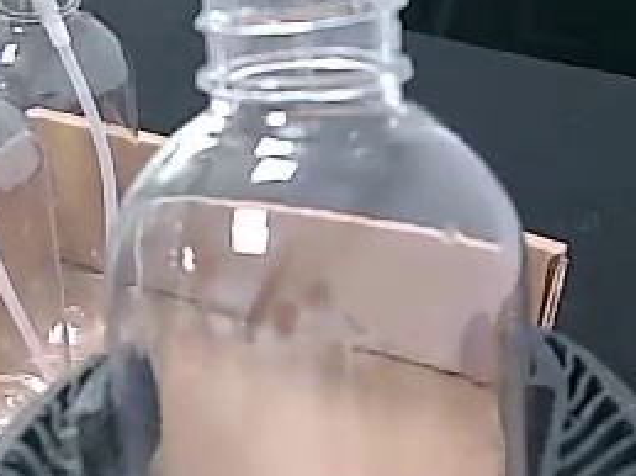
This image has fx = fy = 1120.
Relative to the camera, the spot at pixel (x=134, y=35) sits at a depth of 0.45 metres.
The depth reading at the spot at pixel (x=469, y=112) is 0.41 metres.
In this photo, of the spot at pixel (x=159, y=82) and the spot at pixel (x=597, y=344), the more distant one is the spot at pixel (x=159, y=82).
